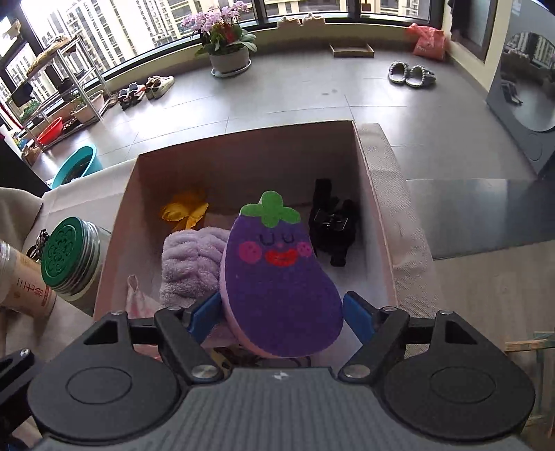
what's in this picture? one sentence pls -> A black gripper is over an open box holding a purple eggplant-shaped item with a smiling face and some other small things, with a tiled floor, shoes and a potted plant near windows behind it.
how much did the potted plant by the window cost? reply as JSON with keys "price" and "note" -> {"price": null, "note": "can't tell the price from a photo"}
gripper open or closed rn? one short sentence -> The gripper is open.
Is the open cardboard box at x=243, y=149 further away from the camera than the purple eggplant-shaped sponge at x=281, y=288? -> yes
